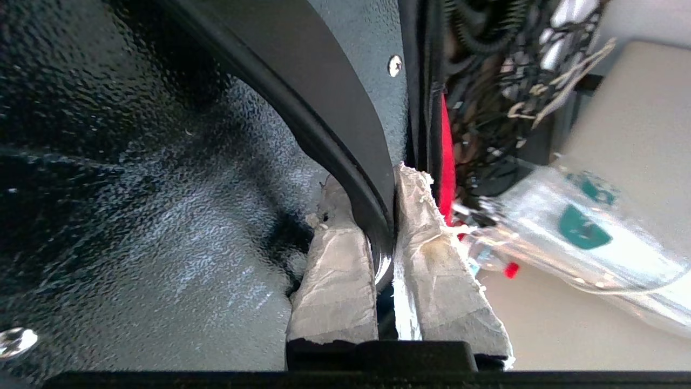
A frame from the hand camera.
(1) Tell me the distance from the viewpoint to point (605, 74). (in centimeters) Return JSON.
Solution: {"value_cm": 76.7}
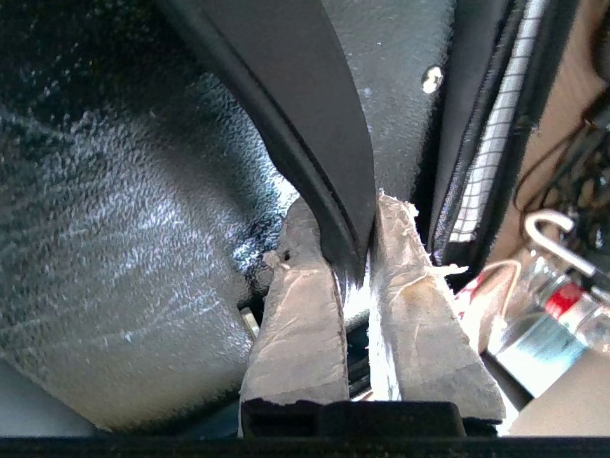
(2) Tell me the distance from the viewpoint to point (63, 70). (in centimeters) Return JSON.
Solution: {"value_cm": 20.4}
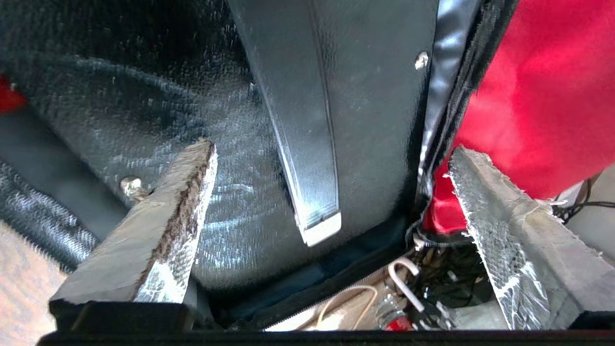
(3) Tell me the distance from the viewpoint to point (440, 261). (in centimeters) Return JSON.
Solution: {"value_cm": 70.8}
